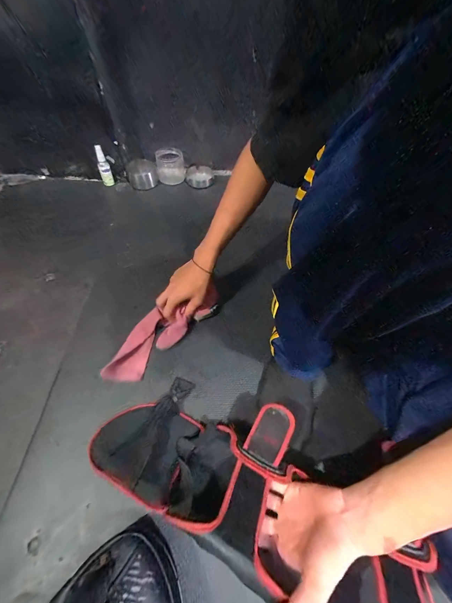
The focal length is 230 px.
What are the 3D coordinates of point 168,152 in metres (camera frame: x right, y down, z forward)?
(-0.202, -0.510, 0.791)

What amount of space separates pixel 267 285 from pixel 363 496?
37.5cm

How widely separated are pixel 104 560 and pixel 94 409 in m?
0.201

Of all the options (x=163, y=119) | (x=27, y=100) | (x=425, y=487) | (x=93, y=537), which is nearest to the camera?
(x=425, y=487)

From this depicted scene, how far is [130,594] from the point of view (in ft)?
0.822

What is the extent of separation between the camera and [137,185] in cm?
76.1

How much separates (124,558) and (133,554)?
0.42 inches

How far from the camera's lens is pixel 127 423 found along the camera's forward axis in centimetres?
37.9

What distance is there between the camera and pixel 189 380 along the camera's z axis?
44.6 centimetres

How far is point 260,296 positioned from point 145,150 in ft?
2.303

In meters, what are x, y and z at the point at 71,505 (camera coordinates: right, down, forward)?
(-0.238, 0.314, 0.341)

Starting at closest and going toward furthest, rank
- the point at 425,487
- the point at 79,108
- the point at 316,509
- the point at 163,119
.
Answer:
the point at 425,487, the point at 316,509, the point at 79,108, the point at 163,119

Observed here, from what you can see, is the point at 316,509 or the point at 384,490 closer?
the point at 384,490

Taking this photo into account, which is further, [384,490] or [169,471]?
[169,471]

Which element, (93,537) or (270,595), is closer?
(270,595)

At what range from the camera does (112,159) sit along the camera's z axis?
0.763m

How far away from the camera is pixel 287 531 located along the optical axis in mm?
289

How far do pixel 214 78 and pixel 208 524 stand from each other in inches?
34.38

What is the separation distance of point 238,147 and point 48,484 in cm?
105.5

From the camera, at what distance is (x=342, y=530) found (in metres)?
0.250

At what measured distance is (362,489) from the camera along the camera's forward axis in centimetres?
26.4

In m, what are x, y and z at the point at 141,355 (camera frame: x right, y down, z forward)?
(-0.175, 0.111, 0.461)

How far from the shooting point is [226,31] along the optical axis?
0.474m
